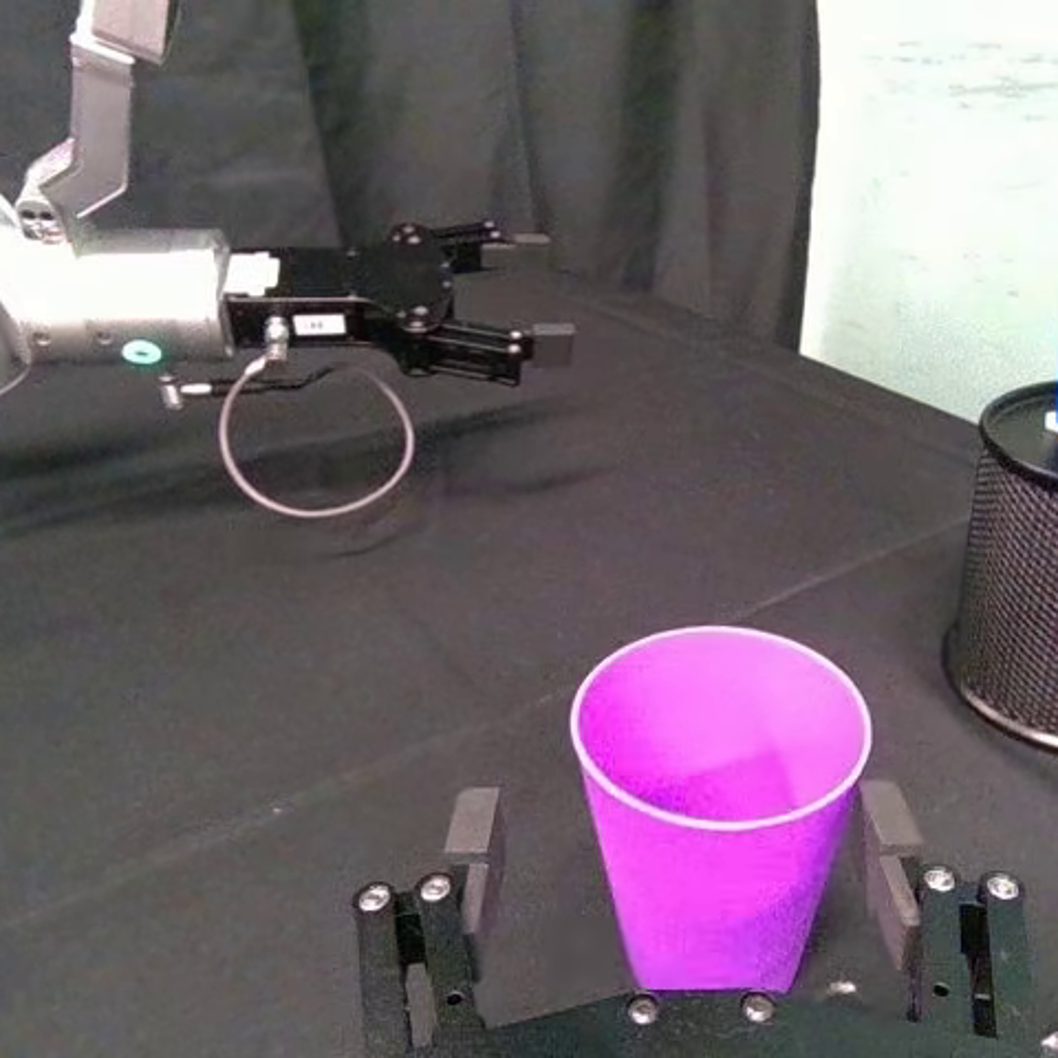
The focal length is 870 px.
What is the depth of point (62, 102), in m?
0.655
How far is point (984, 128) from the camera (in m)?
0.777
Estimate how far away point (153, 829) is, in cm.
26.8
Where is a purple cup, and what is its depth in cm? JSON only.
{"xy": [719, 739], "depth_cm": 22.8}
